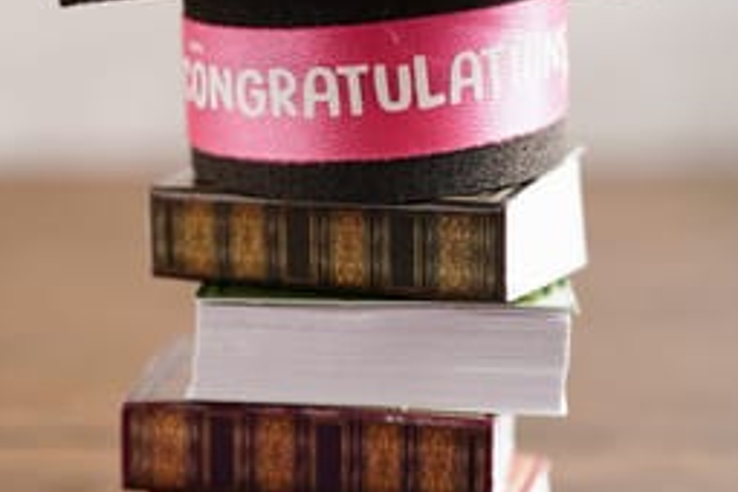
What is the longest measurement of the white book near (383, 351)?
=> 1.3 inches
